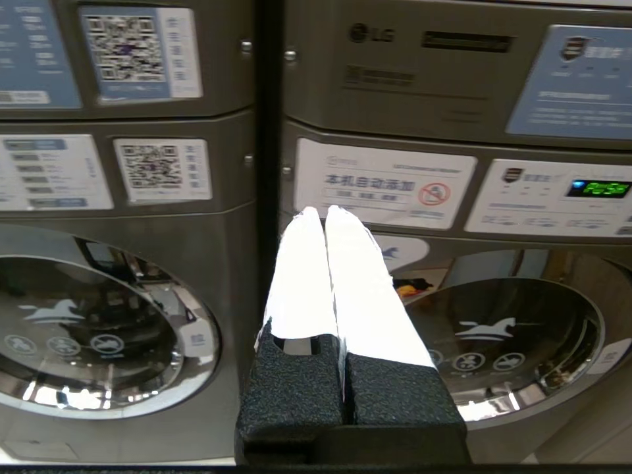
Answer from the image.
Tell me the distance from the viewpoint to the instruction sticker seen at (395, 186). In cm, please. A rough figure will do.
The distance from the camera to the instruction sticker seen at (395, 186) is 50 centimeters.
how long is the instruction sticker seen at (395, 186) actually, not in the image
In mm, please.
Based on the photo, the length of the instruction sticker seen at (395, 186) is estimated at 195 millimeters.
